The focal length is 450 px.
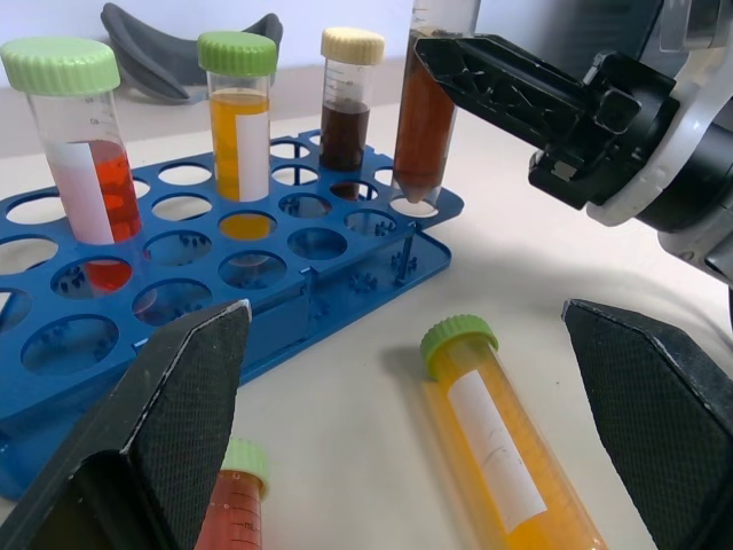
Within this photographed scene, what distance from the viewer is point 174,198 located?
247 millimetres

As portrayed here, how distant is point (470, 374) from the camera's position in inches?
7.23

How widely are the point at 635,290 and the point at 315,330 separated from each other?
0.20 m

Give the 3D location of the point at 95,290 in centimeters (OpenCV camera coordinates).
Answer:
(-11.4, 0.6, 18.8)

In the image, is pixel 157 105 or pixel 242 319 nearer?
pixel 242 319

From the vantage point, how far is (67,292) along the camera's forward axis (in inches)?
7.06

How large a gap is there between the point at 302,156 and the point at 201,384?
233 mm

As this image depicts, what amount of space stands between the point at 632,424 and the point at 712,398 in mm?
18

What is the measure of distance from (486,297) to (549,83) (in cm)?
12.4

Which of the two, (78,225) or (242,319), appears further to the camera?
(78,225)

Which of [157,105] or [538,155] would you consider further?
[157,105]

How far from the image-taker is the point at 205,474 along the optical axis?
0.240 ft

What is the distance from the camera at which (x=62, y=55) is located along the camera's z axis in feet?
0.51

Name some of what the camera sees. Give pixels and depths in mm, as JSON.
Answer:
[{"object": "cream cap", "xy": [352, 47], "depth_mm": 234}]

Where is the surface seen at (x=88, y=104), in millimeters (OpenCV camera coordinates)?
(-102, -62, 163)

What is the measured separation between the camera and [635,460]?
0.08 metres

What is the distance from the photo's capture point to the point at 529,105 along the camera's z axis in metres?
0.18

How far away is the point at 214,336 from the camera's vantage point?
81 mm
